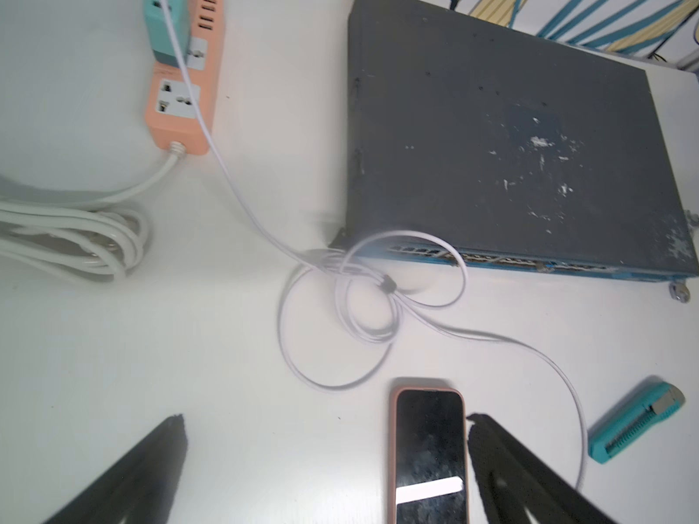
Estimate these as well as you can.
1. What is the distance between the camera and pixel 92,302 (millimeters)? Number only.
220
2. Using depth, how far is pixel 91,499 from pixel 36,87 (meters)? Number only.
0.348
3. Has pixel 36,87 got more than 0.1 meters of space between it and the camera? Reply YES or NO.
YES
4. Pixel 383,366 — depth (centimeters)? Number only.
28.7
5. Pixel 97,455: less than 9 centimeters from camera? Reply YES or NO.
NO
